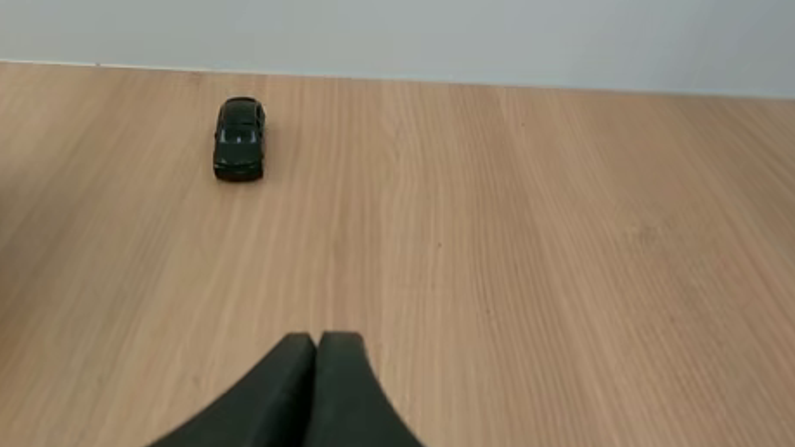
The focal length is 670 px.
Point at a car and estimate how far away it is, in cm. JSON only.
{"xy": [236, 139], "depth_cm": 37.7}
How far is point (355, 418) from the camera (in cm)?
8.5
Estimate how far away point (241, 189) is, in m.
0.368
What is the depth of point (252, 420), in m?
0.079
